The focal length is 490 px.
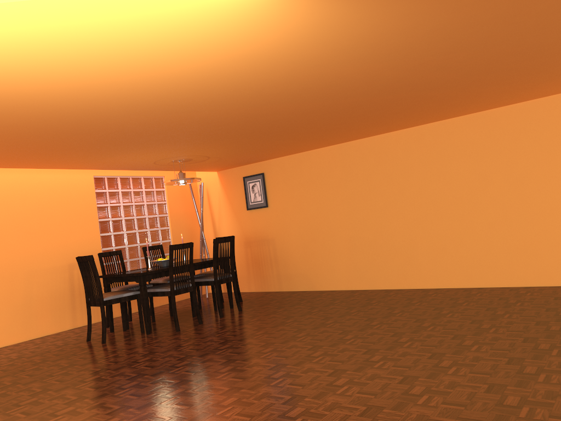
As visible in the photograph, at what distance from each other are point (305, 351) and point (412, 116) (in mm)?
2464

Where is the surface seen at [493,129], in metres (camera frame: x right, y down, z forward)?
(2.05, -0.78, 4.67)

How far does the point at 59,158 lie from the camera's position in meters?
4.44

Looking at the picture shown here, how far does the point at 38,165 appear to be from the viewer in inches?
185

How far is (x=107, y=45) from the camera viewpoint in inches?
81.7

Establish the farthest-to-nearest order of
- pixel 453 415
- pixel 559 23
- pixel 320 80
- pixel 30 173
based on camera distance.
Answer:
pixel 30 173 > pixel 320 80 > pixel 559 23 > pixel 453 415

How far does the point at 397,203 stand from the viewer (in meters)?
5.29

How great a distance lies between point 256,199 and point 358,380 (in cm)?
410

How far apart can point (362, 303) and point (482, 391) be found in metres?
2.51

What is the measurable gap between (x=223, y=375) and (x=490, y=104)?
335cm

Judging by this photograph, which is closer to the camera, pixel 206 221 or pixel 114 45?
pixel 114 45

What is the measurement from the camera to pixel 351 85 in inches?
126

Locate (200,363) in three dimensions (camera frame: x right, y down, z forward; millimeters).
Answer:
(-538, 1034, 3279)

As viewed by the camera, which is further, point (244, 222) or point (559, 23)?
point (244, 222)

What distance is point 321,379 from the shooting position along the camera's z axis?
2.66 m

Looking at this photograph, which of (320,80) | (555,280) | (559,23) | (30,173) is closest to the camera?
(559,23)

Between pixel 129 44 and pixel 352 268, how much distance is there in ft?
13.5

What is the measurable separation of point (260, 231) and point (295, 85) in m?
3.62

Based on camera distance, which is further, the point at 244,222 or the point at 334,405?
the point at 244,222

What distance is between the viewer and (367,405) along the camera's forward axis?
86.9 inches

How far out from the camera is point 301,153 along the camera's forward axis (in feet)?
19.7

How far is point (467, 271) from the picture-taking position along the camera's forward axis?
4886 millimetres

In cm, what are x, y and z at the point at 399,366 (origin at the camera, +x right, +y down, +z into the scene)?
(66, 87, 271)
